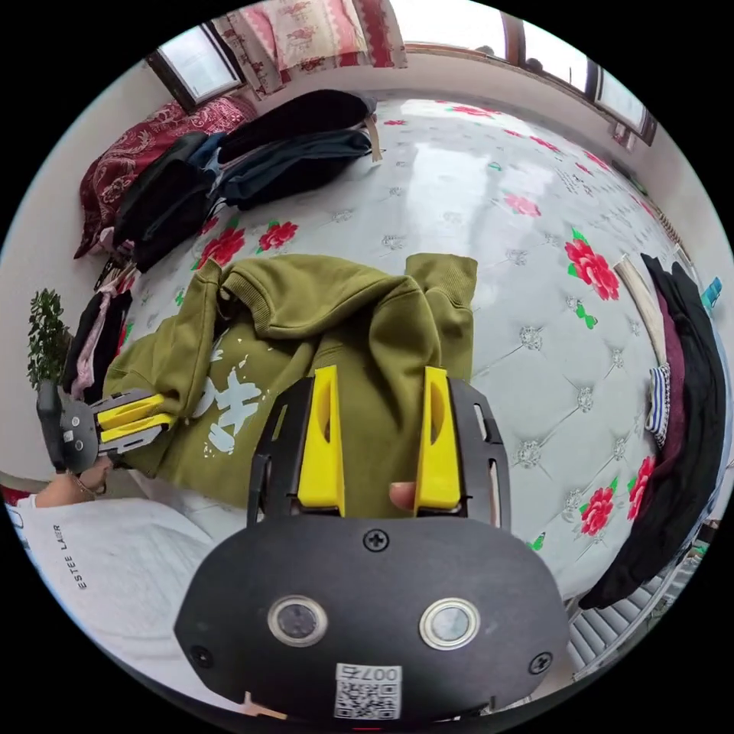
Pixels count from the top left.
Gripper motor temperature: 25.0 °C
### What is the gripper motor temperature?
25.0 °C

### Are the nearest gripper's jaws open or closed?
open

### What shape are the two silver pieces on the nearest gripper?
They are round, like discs.

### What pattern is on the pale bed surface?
It has red flowers with green leaves and a tufted, jewelled look.

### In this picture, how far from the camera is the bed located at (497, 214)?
28.7 cm

